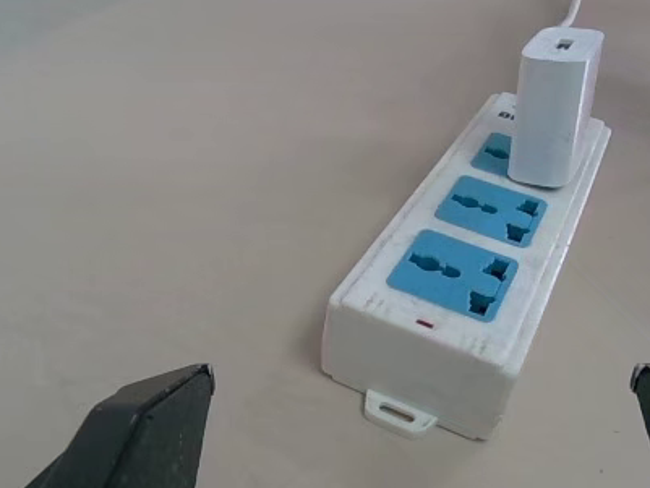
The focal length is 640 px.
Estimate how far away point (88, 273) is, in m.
0.22
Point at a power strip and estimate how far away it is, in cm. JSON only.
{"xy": [431, 320], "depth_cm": 17.7}
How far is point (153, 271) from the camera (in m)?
0.22
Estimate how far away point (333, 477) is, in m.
0.17
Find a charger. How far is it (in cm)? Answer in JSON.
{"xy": [561, 54], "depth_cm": 21.1}
